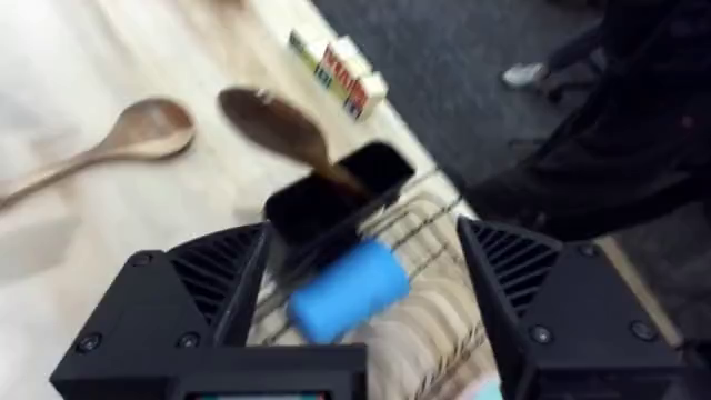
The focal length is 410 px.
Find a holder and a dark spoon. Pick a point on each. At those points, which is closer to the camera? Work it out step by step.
Holder: pixel (332, 200), depth ≈ 38.1 cm
Dark spoon: pixel (278, 127), depth ≈ 27.4 cm
Compare the depths: 27.4 < 38.1
Closer to the camera: dark spoon
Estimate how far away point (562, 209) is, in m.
1.13
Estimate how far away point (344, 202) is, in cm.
37.1
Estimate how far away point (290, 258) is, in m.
0.33
